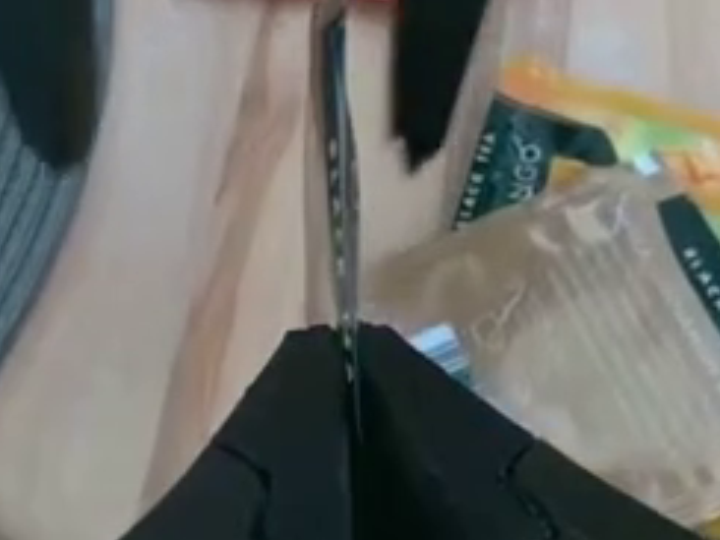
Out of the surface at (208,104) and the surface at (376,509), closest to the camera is the surface at (376,509).
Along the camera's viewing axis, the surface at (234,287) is 19.3cm out.
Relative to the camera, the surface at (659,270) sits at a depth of 18.3cm.
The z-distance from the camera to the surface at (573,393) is 17.6cm.
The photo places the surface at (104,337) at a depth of 18.7cm.
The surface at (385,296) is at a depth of 18.8cm.
